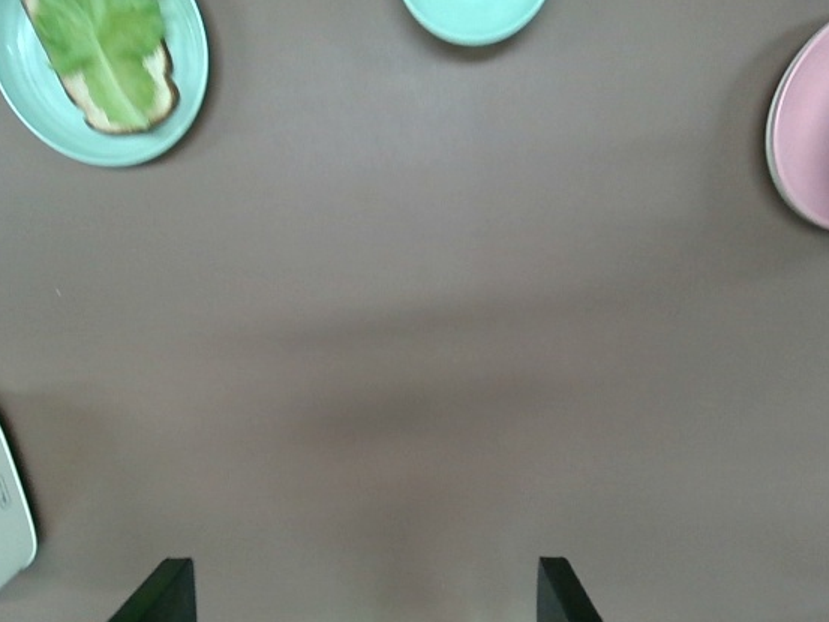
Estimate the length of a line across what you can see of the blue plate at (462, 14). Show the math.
True size ≈ 10.0 cm
Edge pixels: (413, 15), (534, 15)
Size in pixels = 534 - 413 = 121 px
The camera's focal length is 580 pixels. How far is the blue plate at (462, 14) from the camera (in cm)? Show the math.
Depth = focal length · true size / size in pixels = 580 · 10.0 / 121 = 47.9 cm
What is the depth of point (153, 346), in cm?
61.4
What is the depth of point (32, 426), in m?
0.64
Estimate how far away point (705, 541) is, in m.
0.67
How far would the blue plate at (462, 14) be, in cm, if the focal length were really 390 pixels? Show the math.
Depth = focal length · true size / size in pixels = 390 · 10.0 / 121 = 32.2 cm
